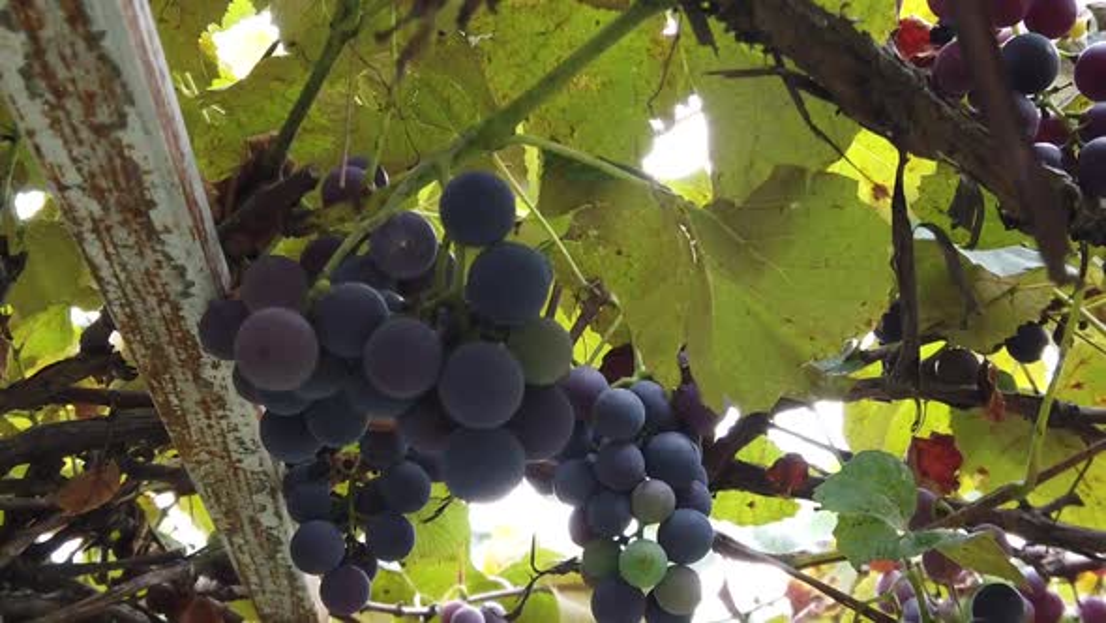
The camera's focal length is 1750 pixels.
Need the closer of the bunch of purple grape at pixel (398,376) and the green grape leaf at pixel (782,286) to the camera. Format: JSON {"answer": "bunch of purple grape"}
Need the closer of the purple grape at pixel (480,385) and the grape stem at pixel (540,220) to the camera. Format: JSON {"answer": "purple grape"}
Need the closer of point (467,288) and point (722,460) to the camera. Format: JSON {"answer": "point (467,288)"}
Need the closer of point (45,32) and point (167,359) to the camera. Format: JSON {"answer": "point (45,32)"}
